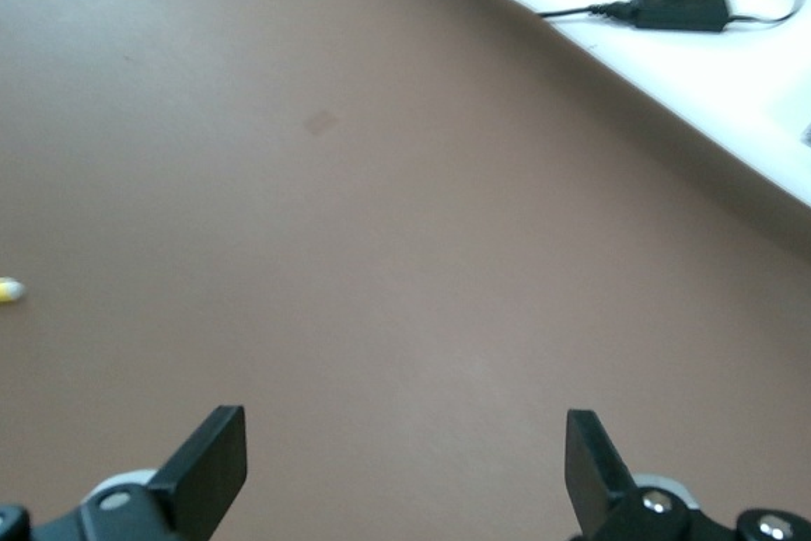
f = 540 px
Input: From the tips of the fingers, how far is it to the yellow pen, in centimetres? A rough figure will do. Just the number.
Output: 45
